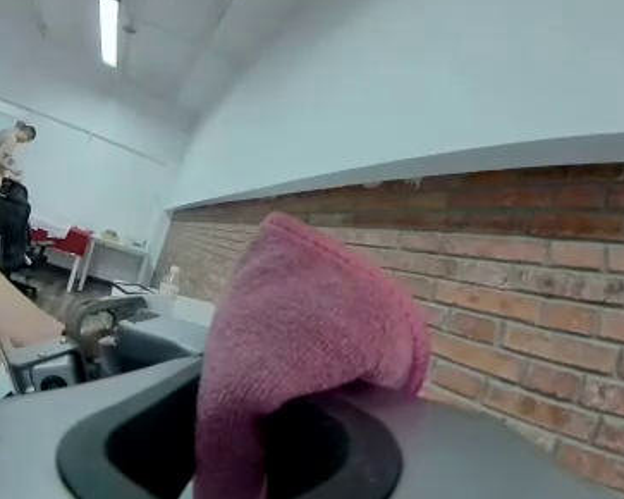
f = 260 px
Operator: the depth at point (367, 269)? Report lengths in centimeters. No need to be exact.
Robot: 10 cm
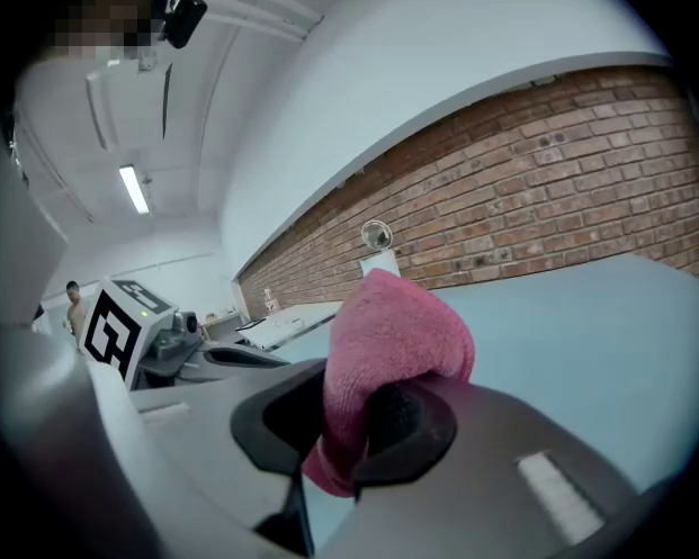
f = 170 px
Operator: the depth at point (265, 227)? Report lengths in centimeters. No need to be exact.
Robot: 146 cm
